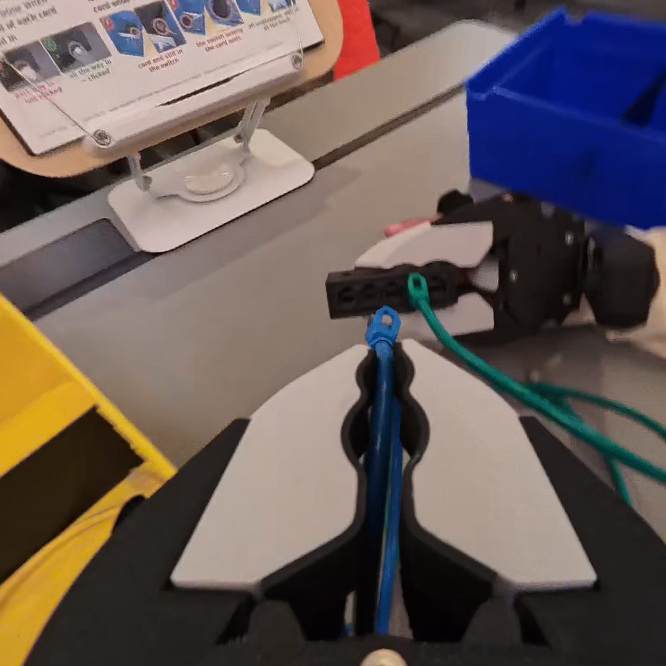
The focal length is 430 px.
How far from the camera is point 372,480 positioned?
108mm

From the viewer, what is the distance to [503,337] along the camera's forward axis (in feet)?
0.956

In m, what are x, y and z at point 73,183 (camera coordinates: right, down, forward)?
(-1.029, -0.577, 1.995)

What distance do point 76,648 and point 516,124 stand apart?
1.613ft

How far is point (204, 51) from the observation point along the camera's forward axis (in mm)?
431

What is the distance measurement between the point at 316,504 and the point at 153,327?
0.410 metres

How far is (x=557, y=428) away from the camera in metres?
0.301

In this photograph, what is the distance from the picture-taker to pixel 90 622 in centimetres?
5.9

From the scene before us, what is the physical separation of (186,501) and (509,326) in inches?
10.34

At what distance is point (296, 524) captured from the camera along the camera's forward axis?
0.069 m

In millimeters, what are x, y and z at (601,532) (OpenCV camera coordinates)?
(44, 33, 61)

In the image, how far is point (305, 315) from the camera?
42.1 centimetres

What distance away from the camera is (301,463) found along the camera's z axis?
0.082 meters

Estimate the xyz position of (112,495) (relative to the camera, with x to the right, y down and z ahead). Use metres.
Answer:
(-0.159, 0.123, 0.328)

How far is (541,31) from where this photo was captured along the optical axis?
49.9 centimetres
